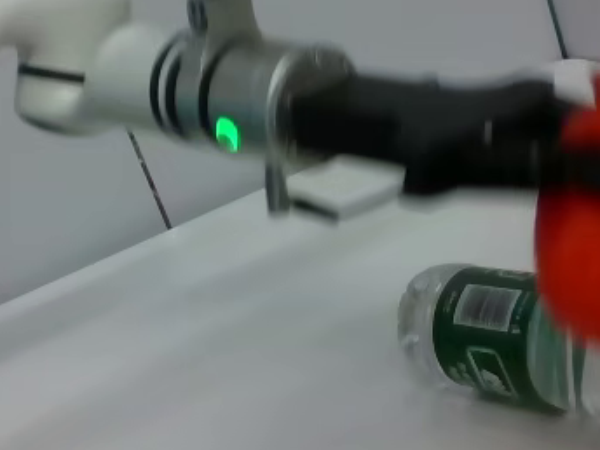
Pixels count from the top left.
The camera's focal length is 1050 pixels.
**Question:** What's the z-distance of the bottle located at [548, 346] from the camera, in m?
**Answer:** around 0.473 m

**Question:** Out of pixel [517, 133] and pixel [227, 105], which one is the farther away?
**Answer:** pixel [227, 105]

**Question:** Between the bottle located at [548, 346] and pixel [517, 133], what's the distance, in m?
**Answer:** around 0.104 m

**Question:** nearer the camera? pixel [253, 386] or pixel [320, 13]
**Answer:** pixel [253, 386]

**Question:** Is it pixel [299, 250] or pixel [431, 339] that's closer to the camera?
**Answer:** pixel [431, 339]

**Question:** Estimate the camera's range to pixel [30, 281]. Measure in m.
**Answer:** around 0.904 m

